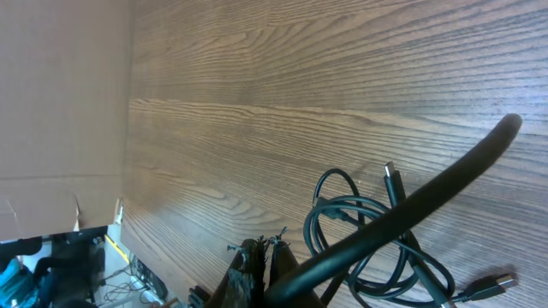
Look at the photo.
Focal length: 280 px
| pixel (348,222) z distance from camera | 34.5 cm |
| pixel (228,192) z distance from camera | 49.8 cm |
| pixel (327,224) z distance from camera | 36.4 cm |
| pixel (46,268) z distance from camera | 294.5 cm |
